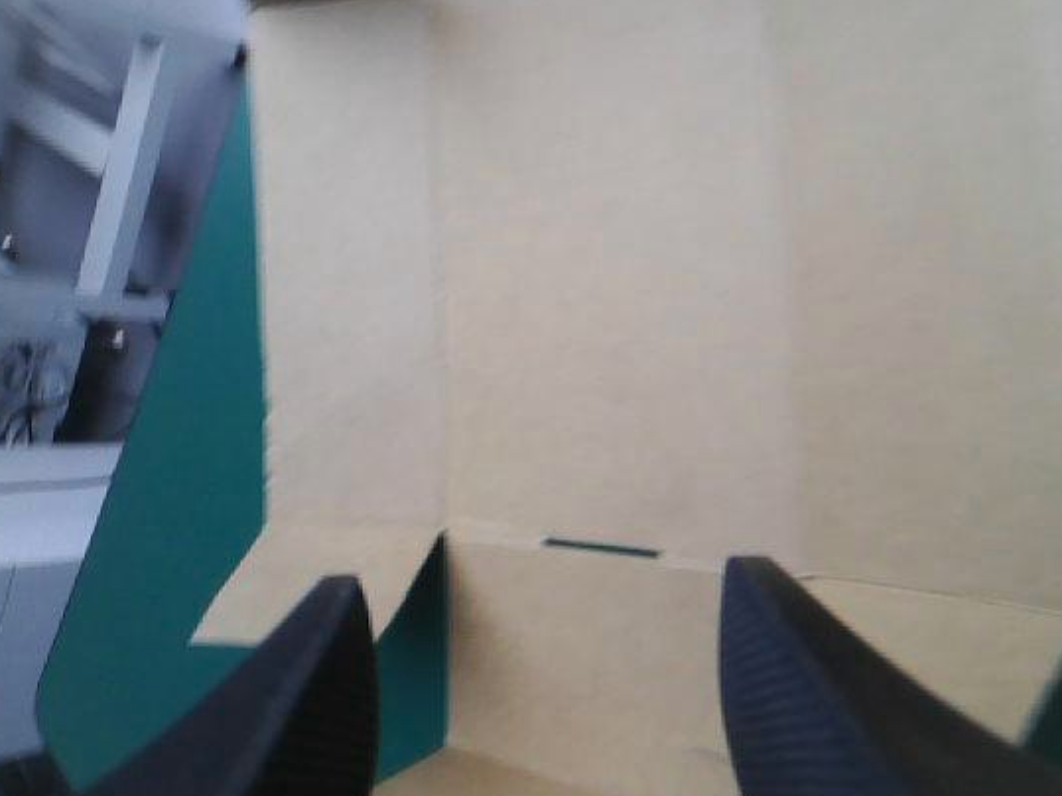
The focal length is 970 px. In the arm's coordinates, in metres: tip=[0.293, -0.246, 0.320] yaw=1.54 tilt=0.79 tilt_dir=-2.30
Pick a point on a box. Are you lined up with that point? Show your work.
Box: at (698, 255)
Going straight down, the gripper lands at: (1012, 537)
Error right in the image ≈ -0.102 m
Error up in the image ≈ 0.110 m
Image right, in the arm's axes = (cos(yaw), sin(yaw)) = (cos(1.54), sin(1.54)) = (0.031, 1.000)
Image up, in the arm's axes = (-sin(yaw), cos(yaw)) = (-1.000, 0.031)
Move = error right × image right + error up × image up = -0.102 × (0.031, 1.000) + 0.110 × (-1.000, 0.031) = (-0.113, -0.099) m
Goal = tip + move = (0.293, -0.246) + (-0.113, -0.099) = (0.180, -0.345) m
Length of the move = √((-0.113)² + (-0.099)²) = 0.150 m
Lined up (within 0.02 m)? 0.150 ≥ 0.02, so no
